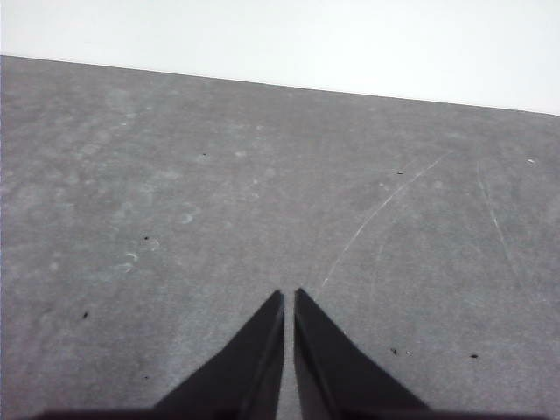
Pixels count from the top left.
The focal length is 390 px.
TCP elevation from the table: 11.6 cm.
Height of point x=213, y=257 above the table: 0.0 cm.
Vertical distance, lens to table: 20.9 cm.
